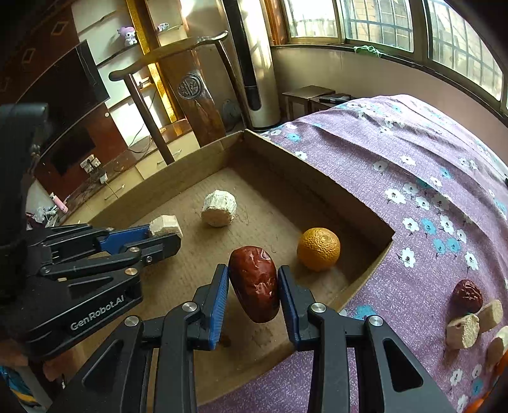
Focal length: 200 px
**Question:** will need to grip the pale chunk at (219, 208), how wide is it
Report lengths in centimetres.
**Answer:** Around 2.9 cm across.

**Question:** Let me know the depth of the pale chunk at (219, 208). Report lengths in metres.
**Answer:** It's about 0.160 m away.

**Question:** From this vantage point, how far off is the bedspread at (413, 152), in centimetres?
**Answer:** About 21.6 cm from the camera.

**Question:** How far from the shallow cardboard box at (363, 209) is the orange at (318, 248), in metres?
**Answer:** Somewhere around 0.049 m.

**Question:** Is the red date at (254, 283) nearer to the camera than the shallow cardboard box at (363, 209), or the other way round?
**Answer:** Closer: the red date

